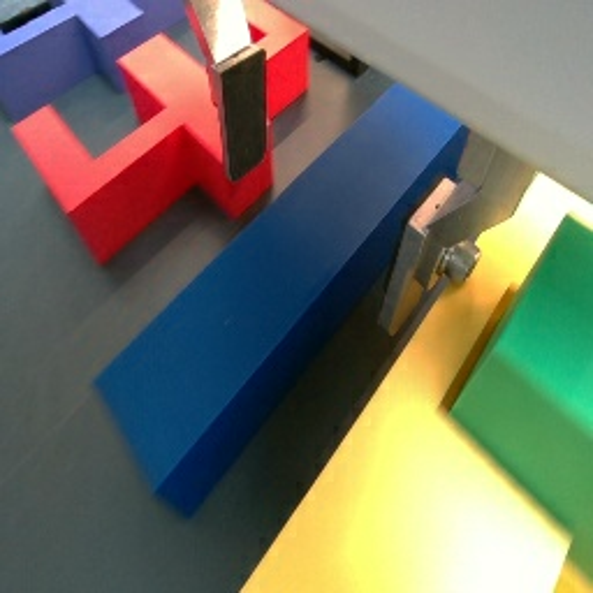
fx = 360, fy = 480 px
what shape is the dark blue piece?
It's a long, straight rectangular bar.

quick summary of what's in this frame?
A wrist-camera view of gripper fingers on either side of a dark blue bar on a dark surface, with red, purple-blue, yellow and green pieces around it.

The point at column 181, row 371 further away than the point at column 443, row 452? Return a boolean.
true

Tell me the distance from the viewpoint to the yellow board @ column 441, row 499. In centimeters, please.
Looks like 8.3 centimetres.

Is the camera closer to the point at column 332, row 503 than to the point at column 174, row 128? Return a boolean.
true

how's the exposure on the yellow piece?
It's overexposed, with a bright washed-out patch near the bottom.

